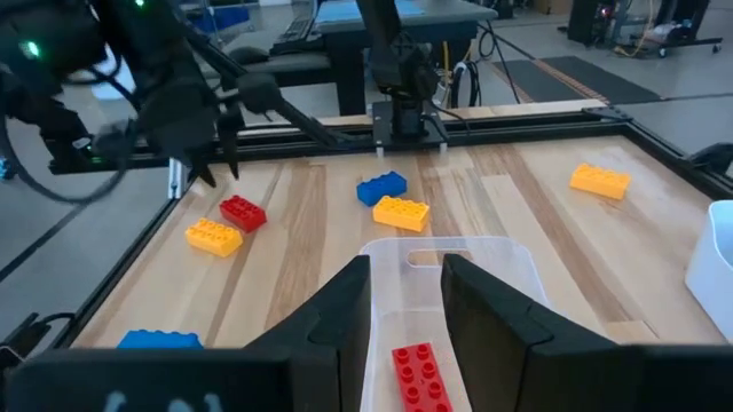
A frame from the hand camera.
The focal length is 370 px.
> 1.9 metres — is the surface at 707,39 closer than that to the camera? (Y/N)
N.
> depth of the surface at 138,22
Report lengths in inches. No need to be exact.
Roughly 12 inches.
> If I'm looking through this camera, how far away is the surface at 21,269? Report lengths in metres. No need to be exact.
Roughly 1.71 metres.
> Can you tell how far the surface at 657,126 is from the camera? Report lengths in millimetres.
Roughly 2705 millimetres.
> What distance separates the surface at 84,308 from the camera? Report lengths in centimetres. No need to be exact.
Roughly 39 centimetres.
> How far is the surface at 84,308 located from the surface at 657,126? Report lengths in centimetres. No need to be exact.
Roughly 341 centimetres.
